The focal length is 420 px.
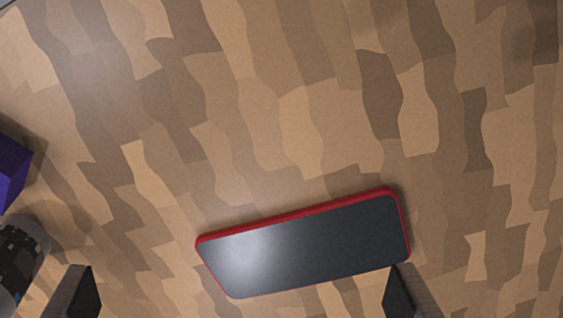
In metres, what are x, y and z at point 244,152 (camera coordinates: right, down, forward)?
(-0.023, -0.004, 0.256)

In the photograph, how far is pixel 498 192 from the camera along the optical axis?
266mm

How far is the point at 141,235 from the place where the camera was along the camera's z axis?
11.76 inches

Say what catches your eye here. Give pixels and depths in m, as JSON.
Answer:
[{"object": "phone", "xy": [308, 244], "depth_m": 0.285}]

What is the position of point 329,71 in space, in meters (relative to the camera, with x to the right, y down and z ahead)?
(0.027, -0.048, 0.226)

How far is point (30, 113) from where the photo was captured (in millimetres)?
244

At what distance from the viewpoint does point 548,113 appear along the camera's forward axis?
232 mm

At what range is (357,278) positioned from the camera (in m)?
0.315

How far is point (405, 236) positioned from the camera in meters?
0.279

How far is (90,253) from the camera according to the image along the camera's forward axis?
0.315 m

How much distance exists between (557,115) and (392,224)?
0.135 metres

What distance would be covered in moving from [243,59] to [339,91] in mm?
57

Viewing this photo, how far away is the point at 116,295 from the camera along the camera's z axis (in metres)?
0.344
